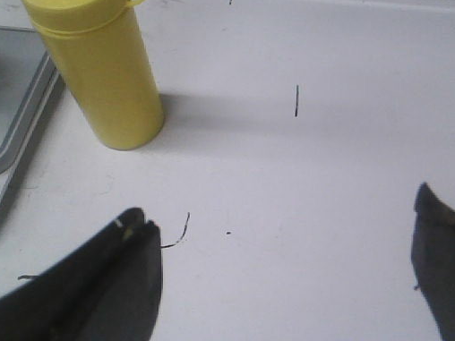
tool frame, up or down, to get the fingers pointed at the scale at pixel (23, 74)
It's down.
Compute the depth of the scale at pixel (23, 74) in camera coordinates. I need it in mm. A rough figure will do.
Roughly 382 mm.
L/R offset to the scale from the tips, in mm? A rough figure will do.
About 221 mm to the left.
